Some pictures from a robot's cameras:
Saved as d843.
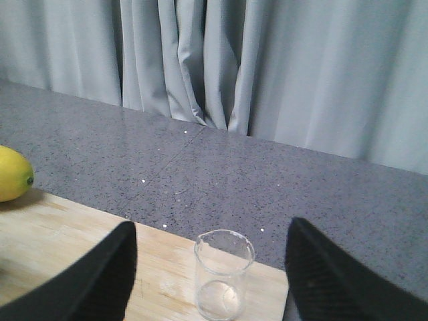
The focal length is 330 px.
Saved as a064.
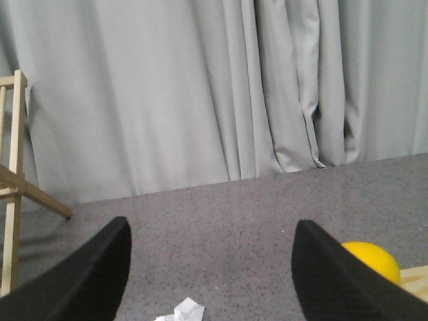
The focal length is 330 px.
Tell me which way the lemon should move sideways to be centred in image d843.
Right

